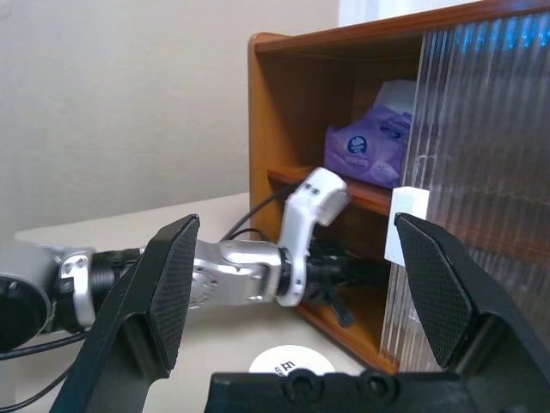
- Estimate depth: pixel (410, 273). No need to be exact. Reply in plain English.
- 99 mm or so.
- Could you estimate how far pixel (137, 354) is from the camera? No need to be exact. Reply in plain English.
- Roughly 71 mm.
- Tell me how far into the scene pixel (455, 250) sits, measured from the camera. No need to be exact. Reply in plain English.
- Looks like 82 mm.
- Tell me the distance from the viewpoint to pixel (309, 259). No need to be exact. Reply in plain English.
- Its depth is about 318 mm.
- For this image, determine the depth of pixel (38, 194). No need to be exact. Reply in plain English.
- Around 804 mm.
- How much distance separates the camera from pixel (412, 252)? No need to be exact. Reply in plain English.
- The depth is 97 mm.
- From the camera, how far is pixel (59, 273)? No need to be exact. Reply in plain English.
- I'd say 253 mm.
